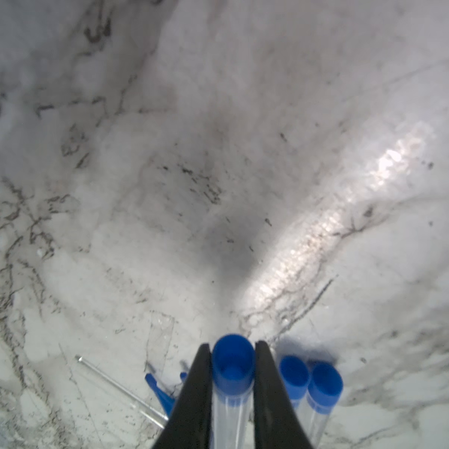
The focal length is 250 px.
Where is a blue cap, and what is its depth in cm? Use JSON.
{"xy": [327, 384], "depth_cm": 12.0}
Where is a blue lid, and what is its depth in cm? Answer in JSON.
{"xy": [232, 354], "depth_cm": 8.6}
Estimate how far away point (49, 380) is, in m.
0.185
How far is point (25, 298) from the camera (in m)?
0.141
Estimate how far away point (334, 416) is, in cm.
14.9
